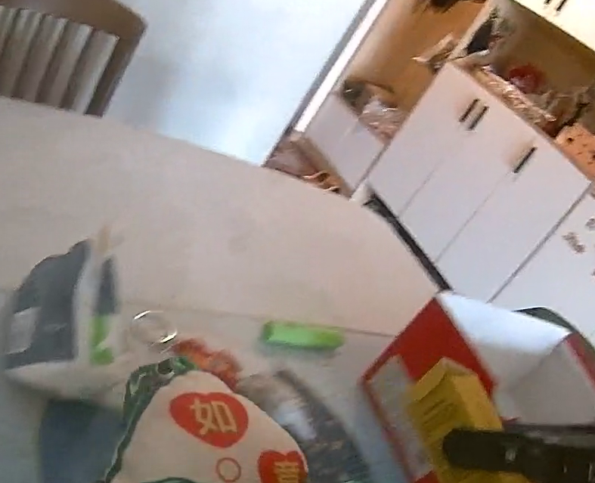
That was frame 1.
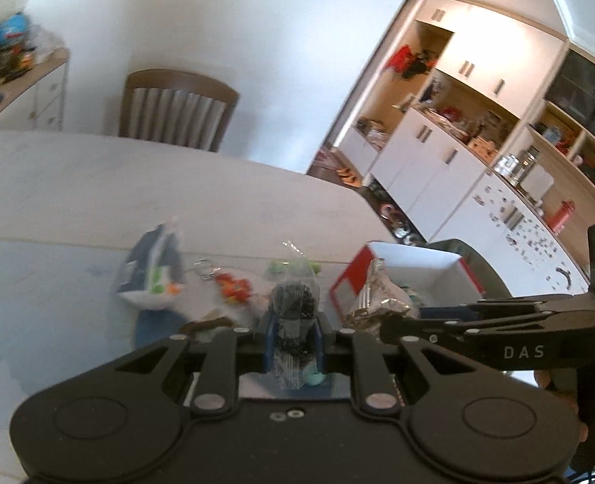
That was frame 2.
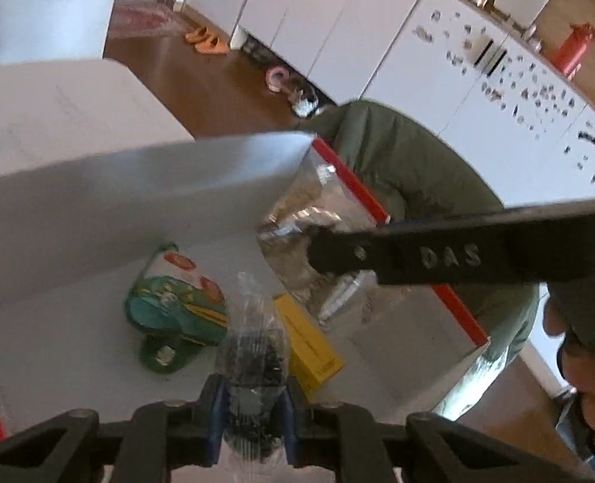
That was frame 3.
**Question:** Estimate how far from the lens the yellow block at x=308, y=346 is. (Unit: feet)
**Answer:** about 0.9 feet

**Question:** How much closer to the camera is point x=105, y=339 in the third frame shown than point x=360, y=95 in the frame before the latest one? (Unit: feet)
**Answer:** 7.6 feet

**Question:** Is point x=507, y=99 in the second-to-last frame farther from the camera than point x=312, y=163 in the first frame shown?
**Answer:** nope

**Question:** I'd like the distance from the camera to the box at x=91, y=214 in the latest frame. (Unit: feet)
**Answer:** about 0.8 feet

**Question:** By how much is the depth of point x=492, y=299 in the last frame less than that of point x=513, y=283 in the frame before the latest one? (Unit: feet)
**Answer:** 3.0 feet

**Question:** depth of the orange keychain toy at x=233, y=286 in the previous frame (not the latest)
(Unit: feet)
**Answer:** about 1.1 feet

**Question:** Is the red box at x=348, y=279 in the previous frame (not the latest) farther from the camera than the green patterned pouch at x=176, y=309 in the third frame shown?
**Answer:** yep

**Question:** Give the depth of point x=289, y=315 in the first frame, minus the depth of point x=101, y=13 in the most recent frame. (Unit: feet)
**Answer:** -1.7 feet

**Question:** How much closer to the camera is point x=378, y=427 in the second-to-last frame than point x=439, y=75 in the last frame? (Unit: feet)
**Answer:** 5.0 feet

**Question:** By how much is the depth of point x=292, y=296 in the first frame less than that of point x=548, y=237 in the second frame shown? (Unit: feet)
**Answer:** 2.5 feet

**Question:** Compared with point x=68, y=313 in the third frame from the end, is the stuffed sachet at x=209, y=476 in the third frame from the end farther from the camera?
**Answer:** nope

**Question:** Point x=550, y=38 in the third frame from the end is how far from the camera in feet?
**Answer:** about 7.7 feet

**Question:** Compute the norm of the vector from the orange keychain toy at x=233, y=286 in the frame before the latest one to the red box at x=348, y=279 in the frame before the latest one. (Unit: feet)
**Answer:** about 0.5 feet

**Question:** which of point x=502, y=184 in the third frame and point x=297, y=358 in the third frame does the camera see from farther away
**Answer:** point x=502, y=184 in the third frame

